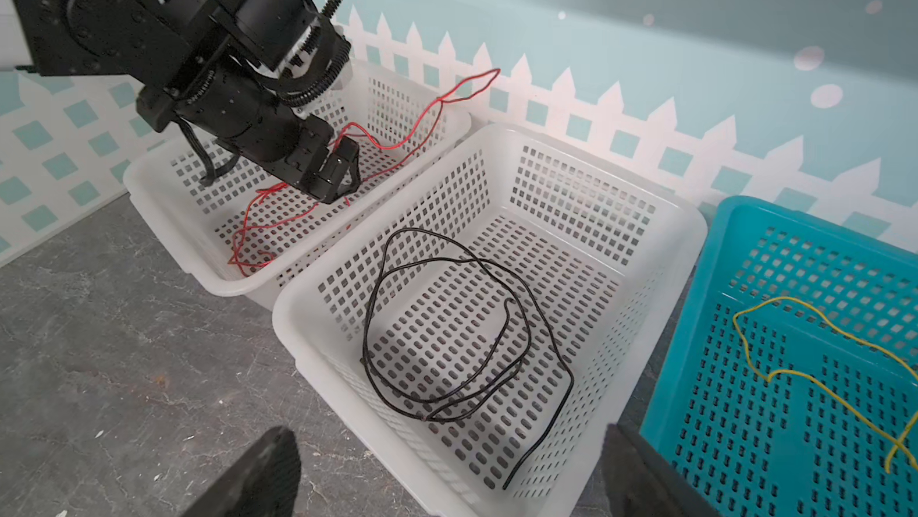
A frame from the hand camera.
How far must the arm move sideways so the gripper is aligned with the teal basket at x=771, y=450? 28.5cm to the right.
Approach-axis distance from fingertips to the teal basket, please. ~17.1cm.
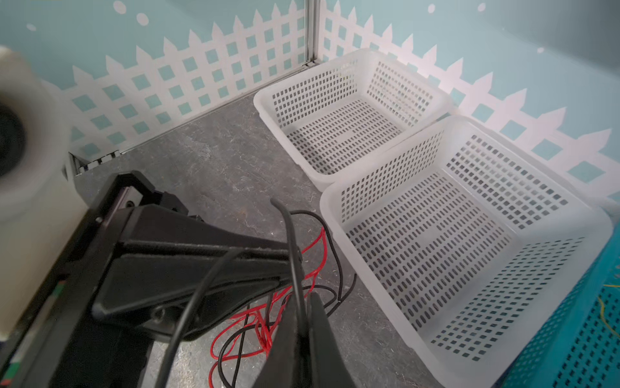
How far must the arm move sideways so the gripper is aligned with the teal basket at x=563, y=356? 27.1cm to the right.
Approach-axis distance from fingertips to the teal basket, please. ~7.1cm.
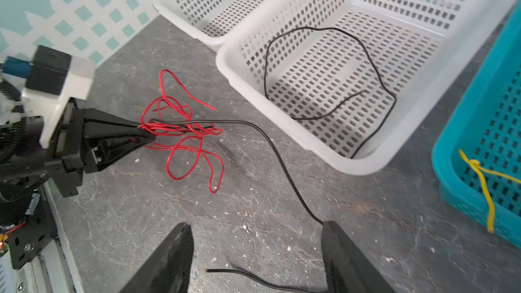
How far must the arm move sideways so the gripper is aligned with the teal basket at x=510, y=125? 32.5cm to the right.
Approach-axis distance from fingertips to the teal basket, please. ~18.8cm.
